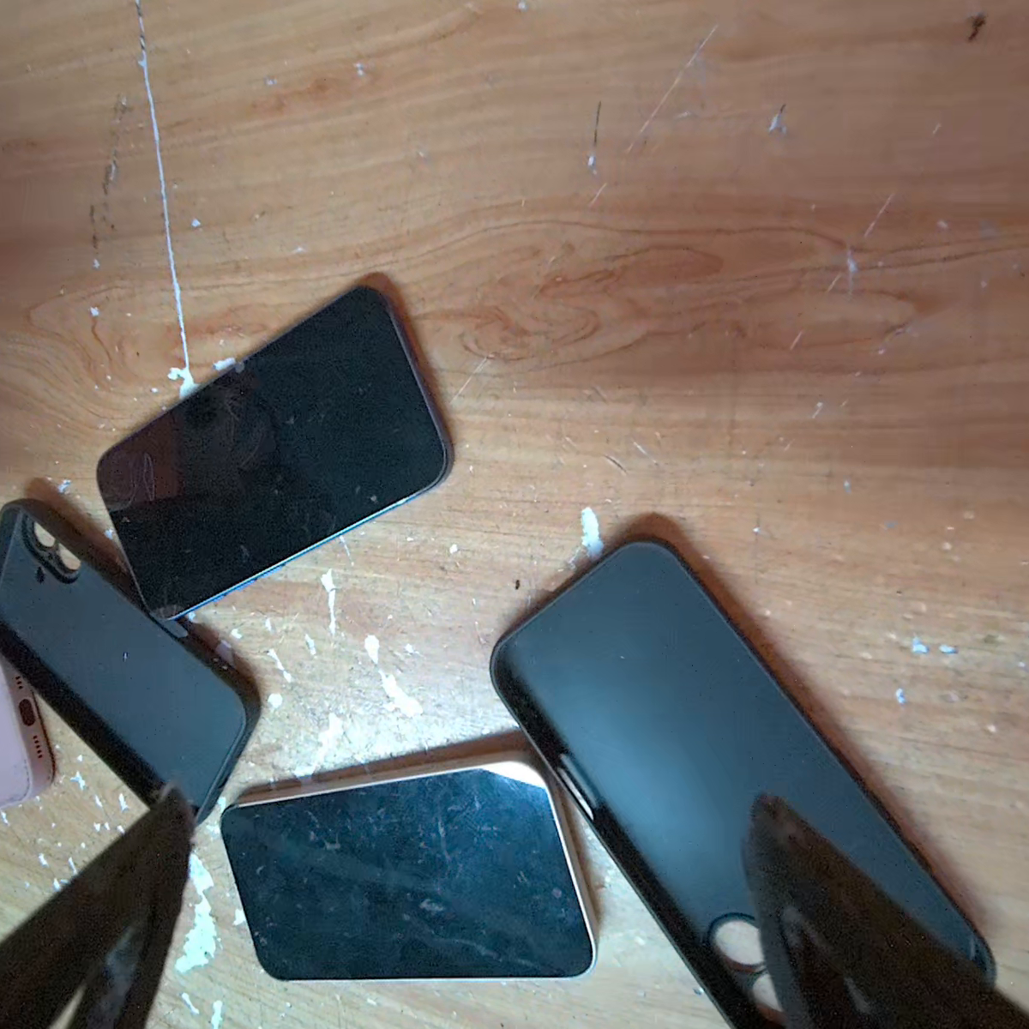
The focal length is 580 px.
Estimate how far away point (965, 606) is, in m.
0.157
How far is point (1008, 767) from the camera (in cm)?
15.7
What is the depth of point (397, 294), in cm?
20.4
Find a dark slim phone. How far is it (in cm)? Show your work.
Position in the image: (409, 873)
Edges: (390, 771), (421, 979)
Apparent size = √((421 - 390)² + (979 - 771)²) = 210 px
Physical size ≈ 7.4 cm
Depth = focal length × physical size / apparent size = 580 × 7.4 / 210 = 20.4 cm
